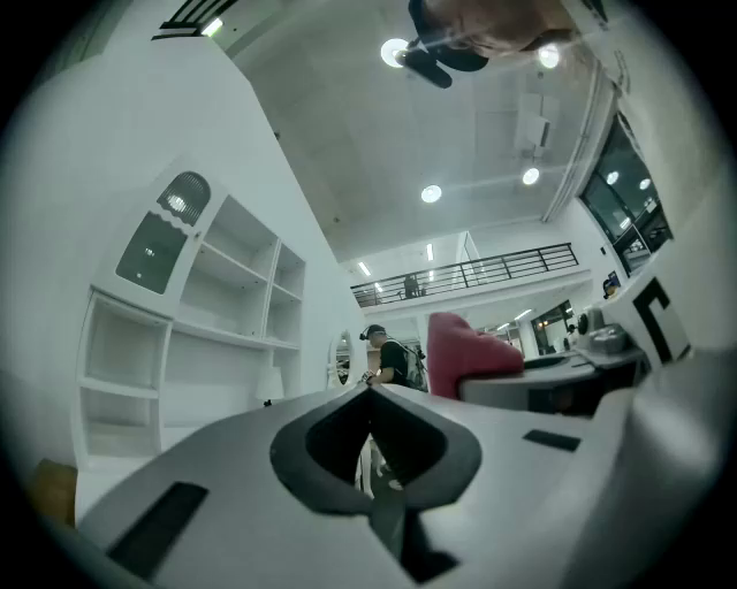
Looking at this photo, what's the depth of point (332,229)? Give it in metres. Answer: 5.47
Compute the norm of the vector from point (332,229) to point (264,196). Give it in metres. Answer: 4.53
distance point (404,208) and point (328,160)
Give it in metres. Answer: 2.47
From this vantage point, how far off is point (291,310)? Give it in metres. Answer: 1.10
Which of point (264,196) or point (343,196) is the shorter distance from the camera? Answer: point (264,196)
